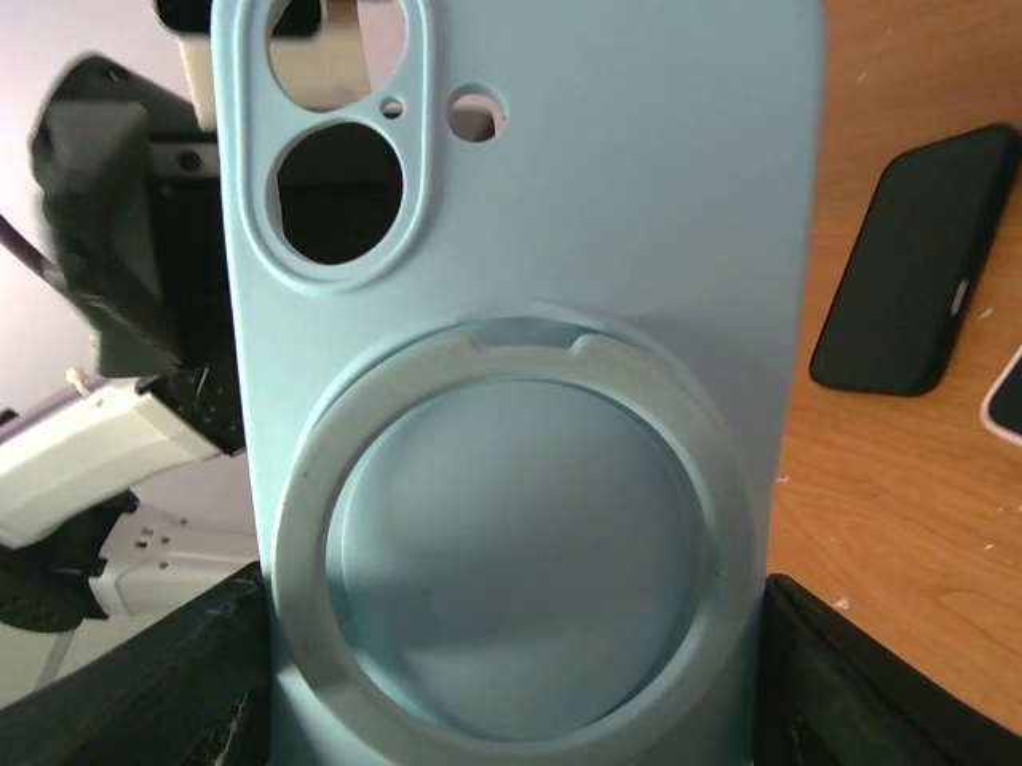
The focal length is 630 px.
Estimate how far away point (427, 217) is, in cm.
7.9
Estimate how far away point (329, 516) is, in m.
0.076
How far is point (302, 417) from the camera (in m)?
0.081
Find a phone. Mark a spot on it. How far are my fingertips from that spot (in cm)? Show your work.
Where the fingertips would meet: at (520, 592), depth ≈ 9.6 cm
Phone: at (891, 326), depth ≈ 32.7 cm
Ahead = object depth - fingertip depth = 32.7 - 9.6 = 23.1 cm
Right of the fingertips ≈ 20.0 cm
Down from the fingertips ≈ -6.1 cm
Distance = √(ahead² + right² + down²) = √(23.1² + 20.0² + (-6.1)²) = 31.2 cm
